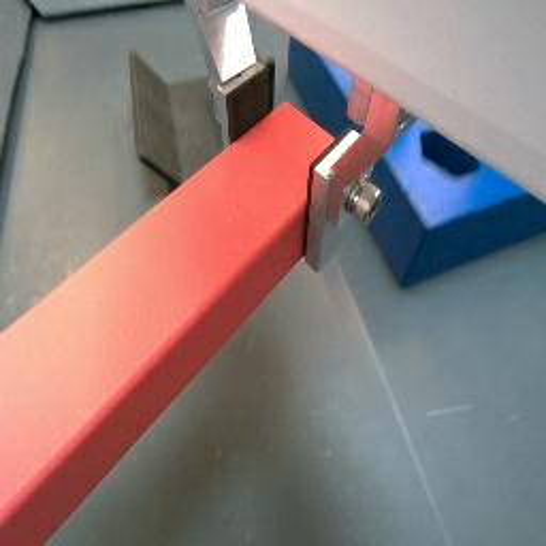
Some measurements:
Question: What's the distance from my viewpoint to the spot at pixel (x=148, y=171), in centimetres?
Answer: 29.0 centimetres

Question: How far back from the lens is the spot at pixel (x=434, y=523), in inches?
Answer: 6.7 inches

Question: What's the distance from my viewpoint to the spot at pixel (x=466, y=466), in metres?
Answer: 0.184 metres

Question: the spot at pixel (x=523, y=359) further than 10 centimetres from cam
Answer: yep

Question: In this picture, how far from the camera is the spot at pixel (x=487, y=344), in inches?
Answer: 8.6 inches

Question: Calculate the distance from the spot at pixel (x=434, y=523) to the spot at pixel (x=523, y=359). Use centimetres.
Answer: 10.6 centimetres

